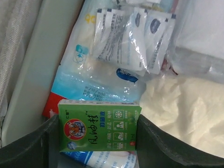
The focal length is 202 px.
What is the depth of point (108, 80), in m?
0.192
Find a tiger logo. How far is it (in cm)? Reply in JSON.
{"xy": [75, 129], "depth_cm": 13.4}
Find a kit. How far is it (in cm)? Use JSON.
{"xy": [32, 76], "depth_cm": 16.8}
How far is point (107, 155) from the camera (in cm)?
18.7
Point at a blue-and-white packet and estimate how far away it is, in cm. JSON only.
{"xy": [99, 87], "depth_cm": 19.7}
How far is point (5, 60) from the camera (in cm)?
13.2
